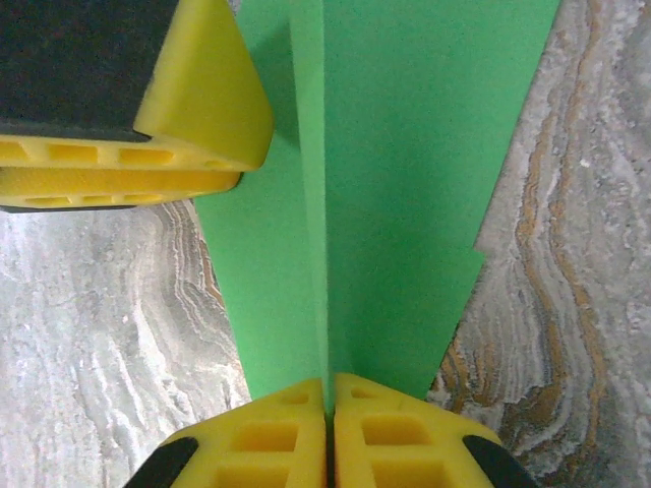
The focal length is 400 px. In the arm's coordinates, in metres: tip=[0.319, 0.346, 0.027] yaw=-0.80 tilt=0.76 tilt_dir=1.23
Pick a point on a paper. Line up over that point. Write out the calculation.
Paper: pixel (407, 153)
Going straight down, the gripper lands at: (343, 390)
Gap right in the picture: about 0.022 m
Gap up in the picture: about 0.058 m
Picture right, in the arm's axes = (cos(yaw), sin(yaw)) = (cos(-0.80), sin(-0.80)) = (0.697, -0.717)
Picture up, in the arm's axes = (-sin(yaw), cos(yaw)) = (0.717, 0.697)
Move = gap right * picture right + gap up * picture up = 0.022 * (0.697, -0.717) + 0.058 * (0.717, 0.697) = (0.057, 0.025) m
New position = tip + move = (0.319, 0.346) + (0.057, 0.025) = (0.376, 0.371) m
Length of the move = sqrt(0.057^2 + 0.025^2) = 0.062 m
Lined up before the move (within 0.02 m)? 0.062 >= 0.02, so no
